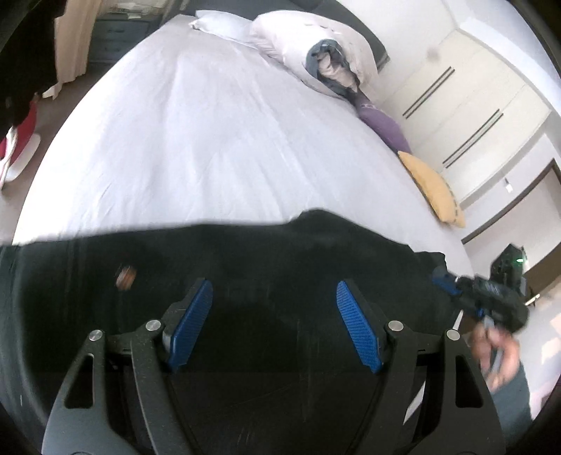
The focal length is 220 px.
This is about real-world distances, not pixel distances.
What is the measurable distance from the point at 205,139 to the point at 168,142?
0.062 metres

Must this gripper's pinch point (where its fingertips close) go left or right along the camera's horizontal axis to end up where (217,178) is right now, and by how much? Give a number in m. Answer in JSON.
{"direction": "left", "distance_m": 0.079}

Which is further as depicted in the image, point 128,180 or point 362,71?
point 362,71

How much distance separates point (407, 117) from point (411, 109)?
0.149m

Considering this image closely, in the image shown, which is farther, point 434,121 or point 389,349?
point 434,121

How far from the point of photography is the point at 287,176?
36.0cm

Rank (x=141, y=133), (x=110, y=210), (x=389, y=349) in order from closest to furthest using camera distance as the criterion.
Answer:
(x=389, y=349) < (x=110, y=210) < (x=141, y=133)

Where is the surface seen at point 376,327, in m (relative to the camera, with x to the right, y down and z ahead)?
(0.041, 0.040, 0.074)

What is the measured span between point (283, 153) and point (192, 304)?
1.162 ft

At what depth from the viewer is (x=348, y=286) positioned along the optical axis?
4.18 inches

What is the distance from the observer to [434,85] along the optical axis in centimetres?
186.3

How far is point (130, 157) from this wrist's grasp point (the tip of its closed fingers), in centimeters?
25.9

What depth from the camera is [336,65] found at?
79.1 cm

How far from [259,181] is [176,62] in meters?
0.523

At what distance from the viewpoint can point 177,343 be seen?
0.212ft

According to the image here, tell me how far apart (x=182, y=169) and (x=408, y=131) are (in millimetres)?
3256

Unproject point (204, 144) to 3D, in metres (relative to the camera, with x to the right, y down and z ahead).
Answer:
(-0.112, -0.136, 0.313)

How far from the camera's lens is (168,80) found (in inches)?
14.96

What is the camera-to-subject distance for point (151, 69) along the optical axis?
378 mm

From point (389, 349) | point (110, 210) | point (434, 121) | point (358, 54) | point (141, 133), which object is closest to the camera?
point (389, 349)

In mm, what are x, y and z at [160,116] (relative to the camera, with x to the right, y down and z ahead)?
(-204, -200, 306)

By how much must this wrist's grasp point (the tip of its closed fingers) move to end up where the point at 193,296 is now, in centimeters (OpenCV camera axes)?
(-4.0, -0.2, -3.3)

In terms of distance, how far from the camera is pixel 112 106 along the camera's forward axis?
0.855ft

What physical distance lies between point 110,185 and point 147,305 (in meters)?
0.160

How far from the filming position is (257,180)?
1.048 ft

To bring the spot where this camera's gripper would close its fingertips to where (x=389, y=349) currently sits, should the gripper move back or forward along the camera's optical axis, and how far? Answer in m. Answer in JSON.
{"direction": "back", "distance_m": 0.067}

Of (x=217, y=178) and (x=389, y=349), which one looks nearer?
(x=389, y=349)
